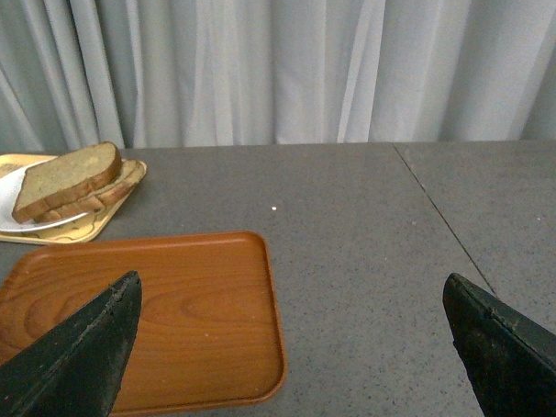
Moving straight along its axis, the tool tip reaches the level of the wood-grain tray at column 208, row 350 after 0.152 m.
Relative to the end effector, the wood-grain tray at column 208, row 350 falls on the left.
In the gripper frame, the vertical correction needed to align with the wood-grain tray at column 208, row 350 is 0.225 m down.
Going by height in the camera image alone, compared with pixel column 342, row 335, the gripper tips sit higher.
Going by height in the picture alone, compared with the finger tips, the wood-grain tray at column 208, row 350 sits lower.
